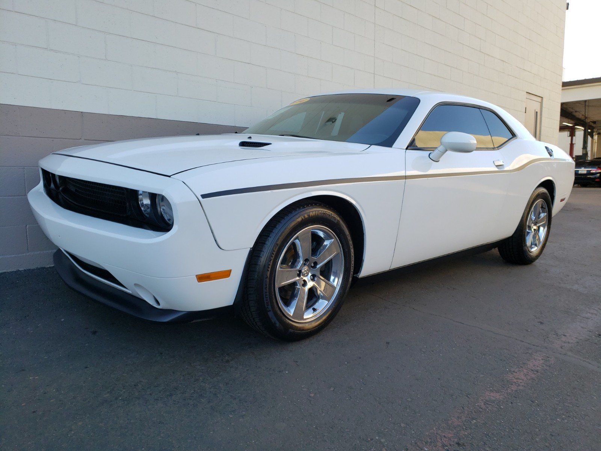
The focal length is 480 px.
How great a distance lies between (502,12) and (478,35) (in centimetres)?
137

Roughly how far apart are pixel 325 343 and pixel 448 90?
7645 millimetres

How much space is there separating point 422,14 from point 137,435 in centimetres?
815

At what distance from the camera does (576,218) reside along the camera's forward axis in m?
8.34

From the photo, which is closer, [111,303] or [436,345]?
[111,303]

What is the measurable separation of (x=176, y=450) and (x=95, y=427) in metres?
0.37

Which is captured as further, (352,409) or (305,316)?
(305,316)

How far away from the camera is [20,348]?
257cm

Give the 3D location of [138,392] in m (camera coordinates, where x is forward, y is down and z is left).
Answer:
(2.15, 0.75, 0.72)

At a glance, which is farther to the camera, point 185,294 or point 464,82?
point 464,82

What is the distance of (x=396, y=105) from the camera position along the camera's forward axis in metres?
3.44

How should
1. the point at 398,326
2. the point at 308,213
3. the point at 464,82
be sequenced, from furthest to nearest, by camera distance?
the point at 464,82, the point at 398,326, the point at 308,213

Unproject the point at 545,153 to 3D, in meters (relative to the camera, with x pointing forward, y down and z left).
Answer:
(4.65, -0.70, -2.37)

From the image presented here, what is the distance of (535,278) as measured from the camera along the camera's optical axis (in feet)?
13.9

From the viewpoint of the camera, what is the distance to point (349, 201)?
273cm

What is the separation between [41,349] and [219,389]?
42.8 inches

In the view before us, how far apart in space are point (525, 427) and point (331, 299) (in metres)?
1.18

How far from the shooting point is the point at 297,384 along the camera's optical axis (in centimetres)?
226

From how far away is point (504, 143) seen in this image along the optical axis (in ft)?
13.7

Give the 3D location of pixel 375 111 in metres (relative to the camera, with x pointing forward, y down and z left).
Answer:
(3.43, -0.82, -0.54)

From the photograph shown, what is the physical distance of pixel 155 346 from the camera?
2.60 m

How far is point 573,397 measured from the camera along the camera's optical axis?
222cm

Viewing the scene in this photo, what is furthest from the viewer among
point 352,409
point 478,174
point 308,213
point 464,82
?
point 464,82
